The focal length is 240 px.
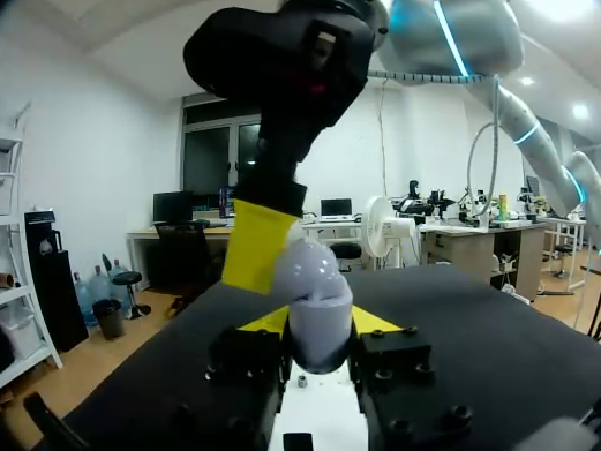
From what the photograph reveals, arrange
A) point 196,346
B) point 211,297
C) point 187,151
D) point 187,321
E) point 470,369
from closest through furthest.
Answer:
point 470,369 → point 196,346 → point 187,321 → point 211,297 → point 187,151

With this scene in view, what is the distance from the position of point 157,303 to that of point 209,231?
0.975m

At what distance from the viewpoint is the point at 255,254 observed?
4.03 inches

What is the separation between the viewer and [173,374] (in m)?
0.235

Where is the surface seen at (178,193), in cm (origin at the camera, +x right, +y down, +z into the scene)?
(-142.9, -36.1, 255.9)

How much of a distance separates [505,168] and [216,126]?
4.125 meters

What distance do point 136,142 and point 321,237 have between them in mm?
2438

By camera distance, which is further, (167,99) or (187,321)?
(167,99)

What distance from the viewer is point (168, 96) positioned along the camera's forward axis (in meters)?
2.594

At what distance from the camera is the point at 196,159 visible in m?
3.056

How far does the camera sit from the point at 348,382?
0.733 feet

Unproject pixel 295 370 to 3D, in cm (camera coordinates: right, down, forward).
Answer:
(-0.8, 17.3, 25.3)

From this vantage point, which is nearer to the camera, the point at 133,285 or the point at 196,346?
the point at 196,346

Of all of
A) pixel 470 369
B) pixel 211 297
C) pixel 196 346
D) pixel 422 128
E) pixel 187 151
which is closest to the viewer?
pixel 470 369

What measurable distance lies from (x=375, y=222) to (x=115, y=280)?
2150 millimetres

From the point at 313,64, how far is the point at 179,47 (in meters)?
2.520

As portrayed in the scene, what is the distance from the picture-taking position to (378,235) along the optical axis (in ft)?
3.932

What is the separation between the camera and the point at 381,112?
8.745ft

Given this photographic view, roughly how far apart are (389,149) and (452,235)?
1.745m

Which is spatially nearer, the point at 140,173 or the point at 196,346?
the point at 196,346

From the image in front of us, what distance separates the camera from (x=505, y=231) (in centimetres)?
120.2

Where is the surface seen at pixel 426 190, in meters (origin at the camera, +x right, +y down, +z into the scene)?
(1.453, -0.396, 2.531)

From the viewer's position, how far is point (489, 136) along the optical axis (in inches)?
95.72
